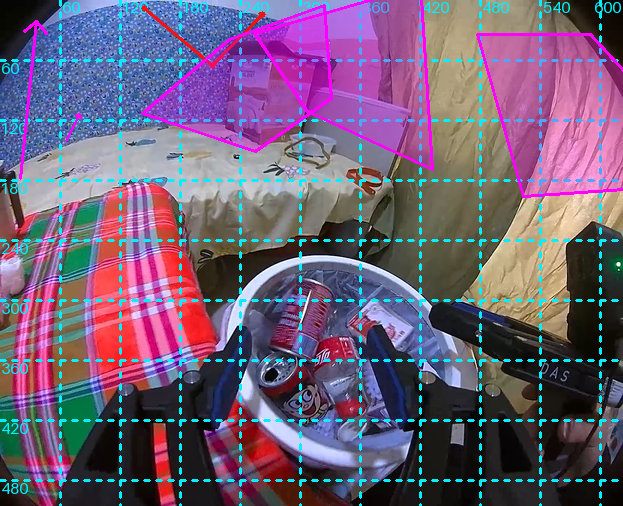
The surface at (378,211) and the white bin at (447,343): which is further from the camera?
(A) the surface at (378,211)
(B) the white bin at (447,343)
(A) the surface at (378,211)
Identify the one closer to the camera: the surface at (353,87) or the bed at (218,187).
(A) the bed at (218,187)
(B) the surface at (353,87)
(A) the bed at (218,187)
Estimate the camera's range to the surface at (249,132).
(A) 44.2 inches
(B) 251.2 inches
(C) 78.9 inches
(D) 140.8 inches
(A) 44.2 inches
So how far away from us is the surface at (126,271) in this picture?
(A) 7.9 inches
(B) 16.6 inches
(A) 7.9 inches
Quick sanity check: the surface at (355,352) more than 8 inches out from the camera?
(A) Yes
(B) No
(A) Yes
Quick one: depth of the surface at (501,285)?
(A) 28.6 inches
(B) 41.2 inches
(A) 28.6 inches
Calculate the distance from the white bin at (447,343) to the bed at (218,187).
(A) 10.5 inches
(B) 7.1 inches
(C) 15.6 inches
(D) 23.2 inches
(D) 23.2 inches
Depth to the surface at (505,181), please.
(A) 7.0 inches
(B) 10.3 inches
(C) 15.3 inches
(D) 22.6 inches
(D) 22.6 inches
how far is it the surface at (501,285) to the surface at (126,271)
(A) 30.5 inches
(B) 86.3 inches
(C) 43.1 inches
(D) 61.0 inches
(C) 43.1 inches
